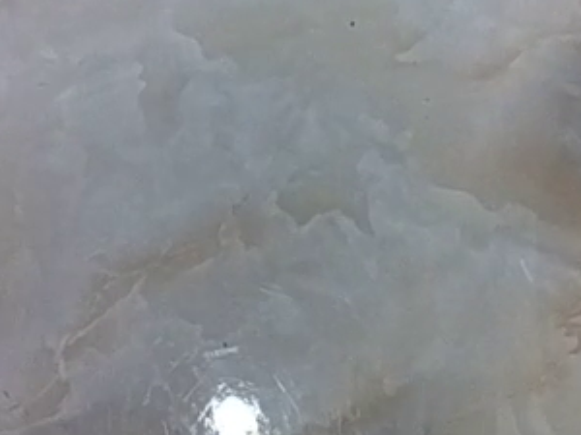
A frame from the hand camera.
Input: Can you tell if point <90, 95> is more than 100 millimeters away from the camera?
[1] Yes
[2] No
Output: [1] Yes
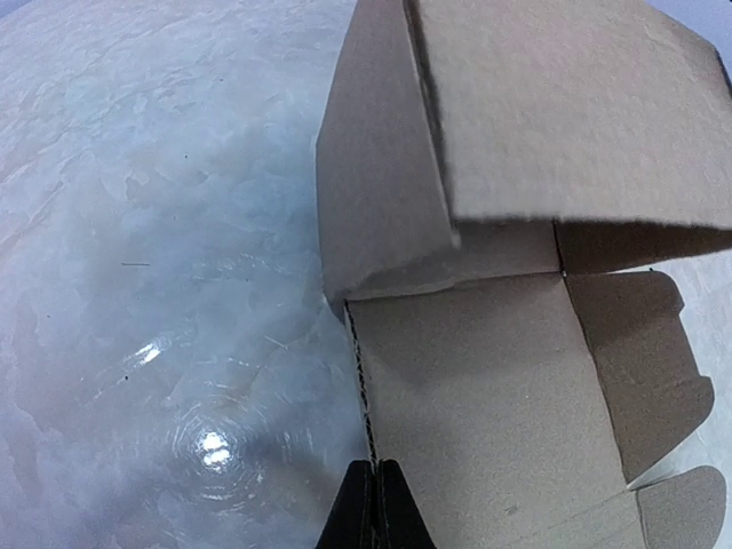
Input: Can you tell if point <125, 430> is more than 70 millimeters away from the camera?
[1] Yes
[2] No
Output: [1] Yes
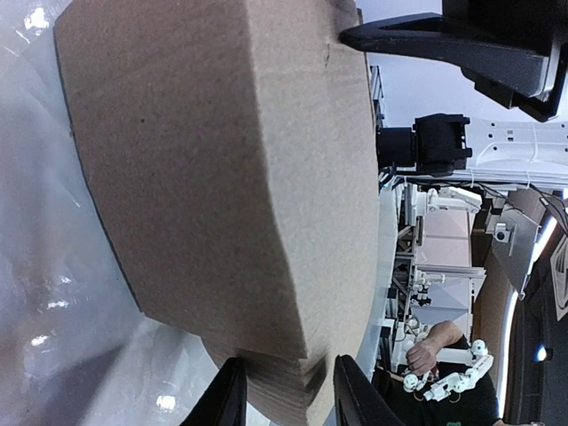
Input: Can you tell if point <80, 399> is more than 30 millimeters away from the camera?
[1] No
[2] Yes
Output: [2] Yes
